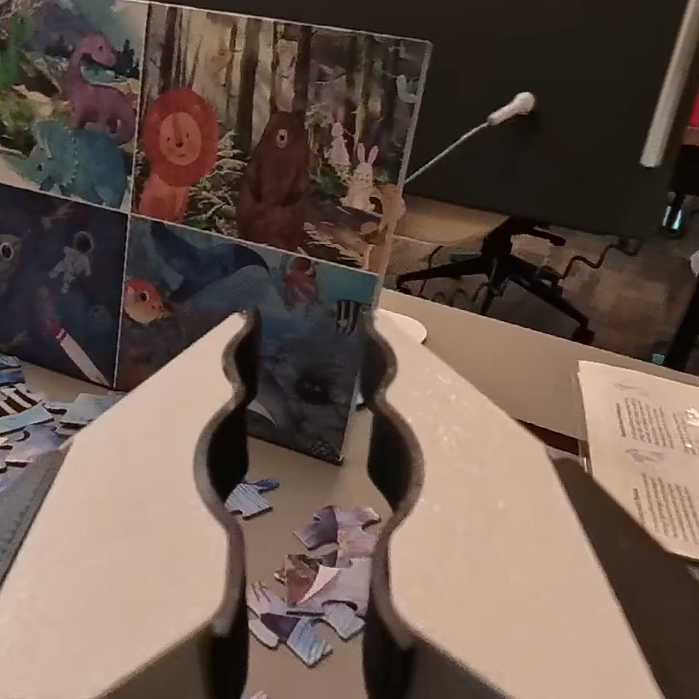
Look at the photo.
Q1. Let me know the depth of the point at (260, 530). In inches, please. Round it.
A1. roughly 13 in

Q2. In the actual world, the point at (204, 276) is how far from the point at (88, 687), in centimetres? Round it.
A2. roughly 34 cm

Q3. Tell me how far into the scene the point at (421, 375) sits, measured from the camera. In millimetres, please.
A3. roughly 111 mm

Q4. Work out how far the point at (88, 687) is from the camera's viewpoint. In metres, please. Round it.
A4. roughly 0.06 m

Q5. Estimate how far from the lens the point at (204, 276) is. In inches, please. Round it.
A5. roughly 15 in

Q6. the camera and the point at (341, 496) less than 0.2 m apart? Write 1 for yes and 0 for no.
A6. 0

